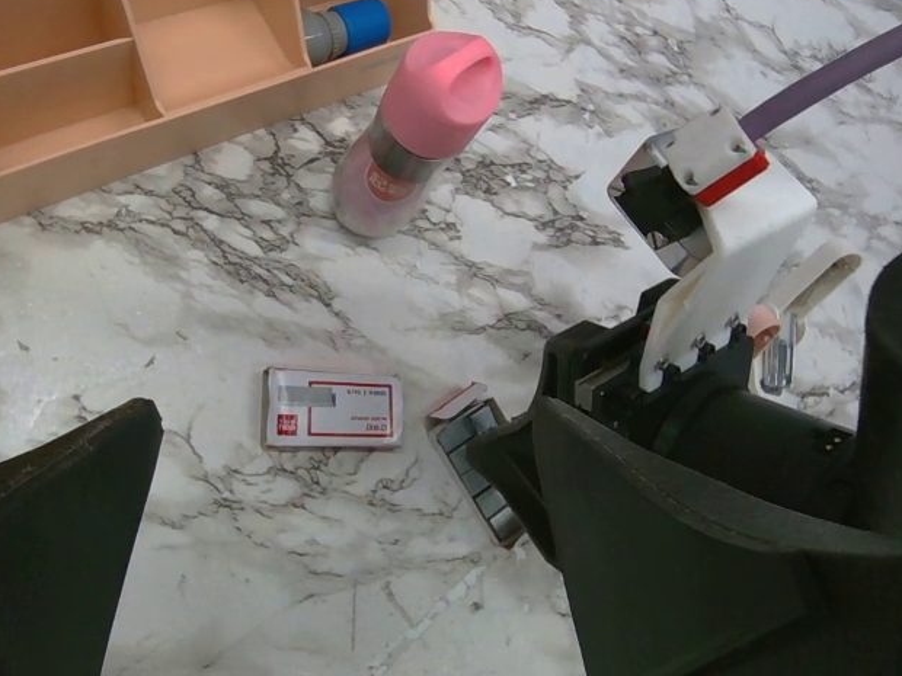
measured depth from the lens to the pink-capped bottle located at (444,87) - 23 cm
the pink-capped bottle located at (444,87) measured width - 4 cm
